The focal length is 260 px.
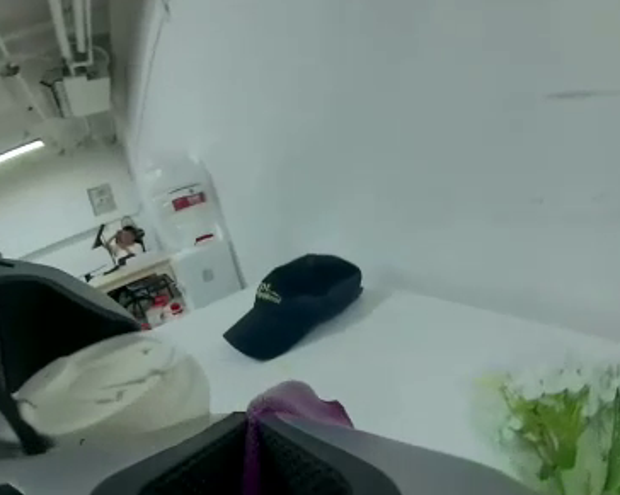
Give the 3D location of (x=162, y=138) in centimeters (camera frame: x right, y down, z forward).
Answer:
(-105.7, -84.9, 166.9)

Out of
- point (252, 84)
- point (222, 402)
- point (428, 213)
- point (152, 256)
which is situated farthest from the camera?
point (152, 256)

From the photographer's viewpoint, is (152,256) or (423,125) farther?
(152,256)

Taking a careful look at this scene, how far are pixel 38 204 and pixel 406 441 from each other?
557.2 centimetres

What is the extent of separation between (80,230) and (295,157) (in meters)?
4.885

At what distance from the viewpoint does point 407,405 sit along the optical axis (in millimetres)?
250

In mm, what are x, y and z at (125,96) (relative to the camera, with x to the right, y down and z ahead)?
(-2106, -1923, 2417)

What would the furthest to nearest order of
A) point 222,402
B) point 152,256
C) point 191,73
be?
point 152,256, point 191,73, point 222,402

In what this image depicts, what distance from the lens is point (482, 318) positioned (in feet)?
1.211

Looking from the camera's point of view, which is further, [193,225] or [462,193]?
[193,225]

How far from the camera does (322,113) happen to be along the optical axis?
575 millimetres

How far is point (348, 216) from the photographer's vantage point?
62.3 centimetres

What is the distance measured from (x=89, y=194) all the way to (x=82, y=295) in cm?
519.6

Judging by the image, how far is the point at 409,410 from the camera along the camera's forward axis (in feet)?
0.799

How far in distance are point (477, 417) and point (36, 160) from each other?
19.009ft

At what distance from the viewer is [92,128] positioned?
10.274ft

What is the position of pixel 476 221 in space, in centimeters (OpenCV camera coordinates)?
(27.3, -4.7, 40.2)

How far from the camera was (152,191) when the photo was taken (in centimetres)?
111.1

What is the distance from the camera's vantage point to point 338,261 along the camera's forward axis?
1.682 feet

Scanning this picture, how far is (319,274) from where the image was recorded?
48.4 centimetres

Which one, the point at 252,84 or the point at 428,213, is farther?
the point at 252,84

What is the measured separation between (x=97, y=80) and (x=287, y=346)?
10.783ft

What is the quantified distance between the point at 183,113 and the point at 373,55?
3.827ft
